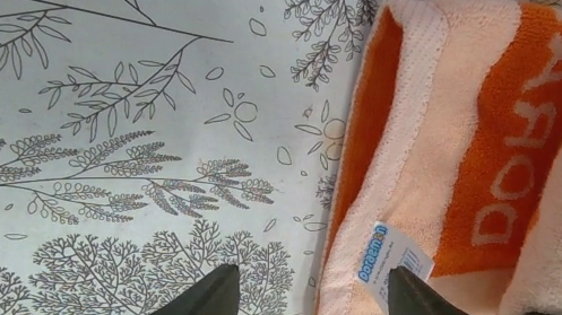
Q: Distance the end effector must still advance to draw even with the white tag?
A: About 4.6 cm along the axis.
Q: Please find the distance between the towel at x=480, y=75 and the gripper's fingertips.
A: The fingertips are 10.2 cm from the towel at x=480, y=75.
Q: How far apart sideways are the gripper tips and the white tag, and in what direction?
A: For the white tag: 3.5 cm to the right.
